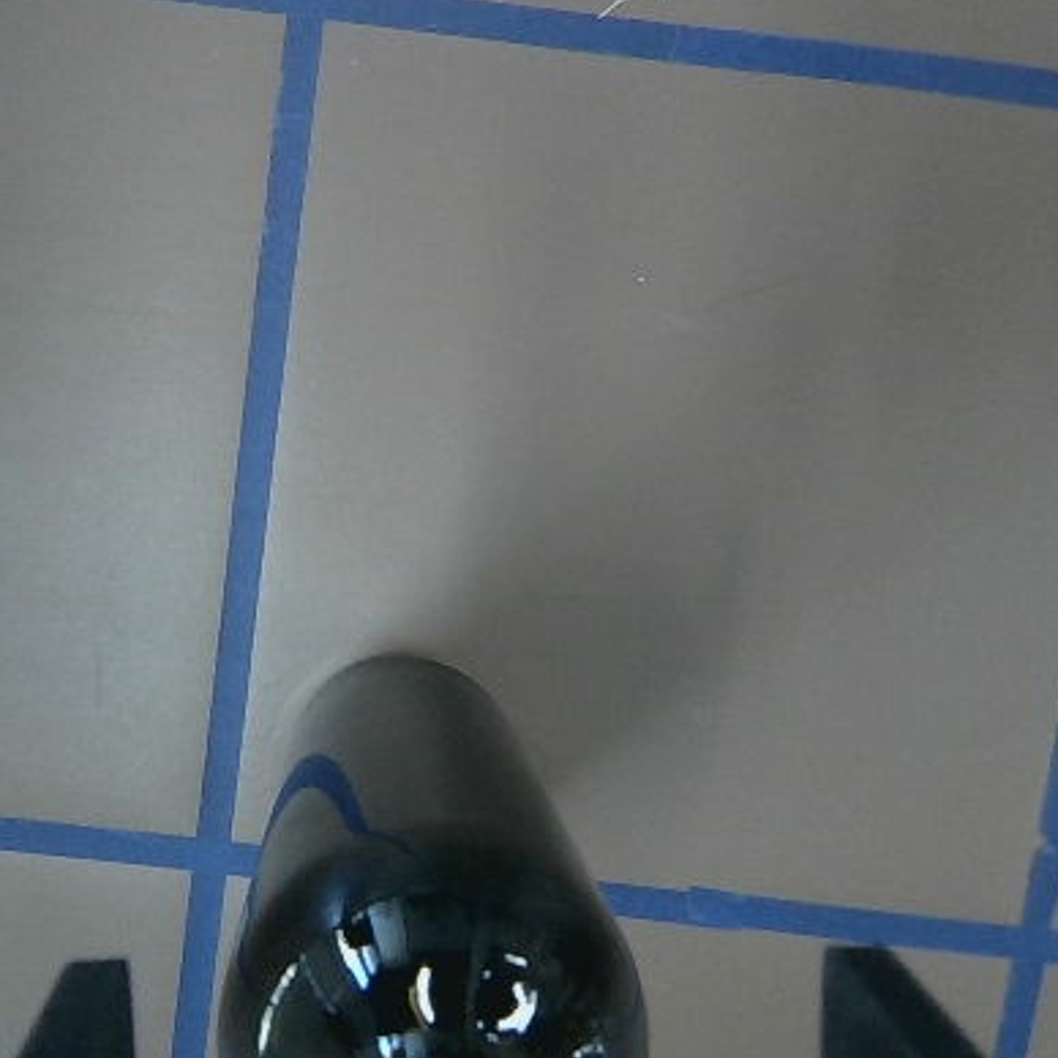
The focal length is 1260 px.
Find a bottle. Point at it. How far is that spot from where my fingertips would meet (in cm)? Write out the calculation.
Where the fingertips would meet: pixel (472, 992), depth ≈ 16.0 cm
Bottle: pixel (434, 1002), depth ≈ 19.0 cm
Ahead = object depth - fingertip depth = 19.0 - 16.0 = 3.0 cm
Right of the fingertips ≈ -0.4 cm
Down from the fingertips ≈ 1.3 cm
Distance = sqrt(ahead^2 + right^2 + down^2) = sqrt(3.0^2 + (-0.4)^2 + 1.3^2) = 3.3 cm
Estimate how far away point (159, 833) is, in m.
0.361
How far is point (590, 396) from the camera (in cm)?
34.7
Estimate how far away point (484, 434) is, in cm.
34.9
